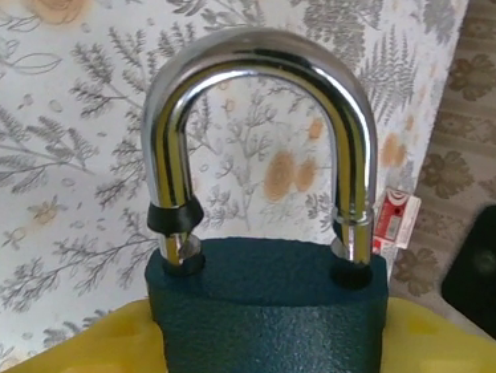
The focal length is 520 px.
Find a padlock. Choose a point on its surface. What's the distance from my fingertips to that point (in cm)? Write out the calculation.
Where the fingertips would meet: at (278, 333), depth ≈ 9.4 cm
Padlock: at (271, 323), depth ≈ 7.4 cm
Ahead = object depth - fingertip depth = 7.4 - 9.4 = -2.0 cm
Right of the fingertips ≈ -0.1 cm
Down from the fingertips ≈ -0.9 cm
Straight-line distance = √(ahead² + right² + down²) = √((-2.0)² + (-0.1)² + (-0.9)²) = 2.2 cm
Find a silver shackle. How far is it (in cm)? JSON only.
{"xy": [230, 53], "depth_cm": 6.4}
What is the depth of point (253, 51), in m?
0.06
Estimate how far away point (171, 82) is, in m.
0.07
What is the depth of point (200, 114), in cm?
30.3
